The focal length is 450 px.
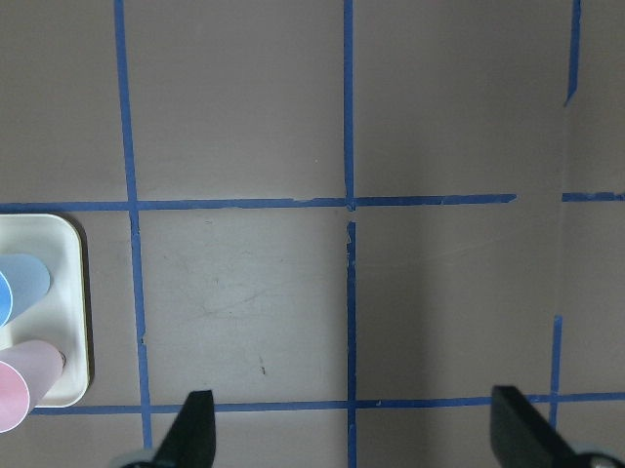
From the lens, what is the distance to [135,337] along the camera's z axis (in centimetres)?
51.8

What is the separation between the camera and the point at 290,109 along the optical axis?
48.9cm

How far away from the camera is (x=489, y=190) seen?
0.504 m

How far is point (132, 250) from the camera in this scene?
506 millimetres

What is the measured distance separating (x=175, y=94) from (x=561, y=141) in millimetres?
424

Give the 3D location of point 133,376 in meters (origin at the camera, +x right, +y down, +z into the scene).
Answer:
(-0.211, 0.164, 0.524)

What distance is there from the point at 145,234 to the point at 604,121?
20.58 inches

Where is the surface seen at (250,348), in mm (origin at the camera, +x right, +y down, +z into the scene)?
(-75, 130, 522)

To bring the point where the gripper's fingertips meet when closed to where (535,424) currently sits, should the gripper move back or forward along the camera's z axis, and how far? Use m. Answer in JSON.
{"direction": "back", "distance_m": 0.041}

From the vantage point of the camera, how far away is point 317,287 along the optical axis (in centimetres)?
51.5

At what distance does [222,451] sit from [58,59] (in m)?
0.476

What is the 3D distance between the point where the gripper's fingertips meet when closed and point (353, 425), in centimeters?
41.3

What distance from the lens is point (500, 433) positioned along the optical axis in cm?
13.8

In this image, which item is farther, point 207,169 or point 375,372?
point 375,372

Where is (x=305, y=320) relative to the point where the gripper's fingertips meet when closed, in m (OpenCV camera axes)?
(-0.024, 0.040, 0.359)

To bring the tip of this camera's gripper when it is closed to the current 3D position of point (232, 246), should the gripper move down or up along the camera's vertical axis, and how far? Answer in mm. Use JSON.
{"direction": "up", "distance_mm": 46}

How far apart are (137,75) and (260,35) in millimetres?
138

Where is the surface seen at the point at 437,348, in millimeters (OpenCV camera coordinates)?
(143, 131, 526)

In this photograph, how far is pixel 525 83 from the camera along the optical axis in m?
0.491

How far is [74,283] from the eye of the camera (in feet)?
1.657

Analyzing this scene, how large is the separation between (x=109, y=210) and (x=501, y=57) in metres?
0.457

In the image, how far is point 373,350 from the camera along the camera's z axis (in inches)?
20.67

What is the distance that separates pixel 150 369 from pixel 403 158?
0.375 metres

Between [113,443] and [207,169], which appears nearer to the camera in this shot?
[207,169]

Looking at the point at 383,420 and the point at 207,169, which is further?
the point at 383,420
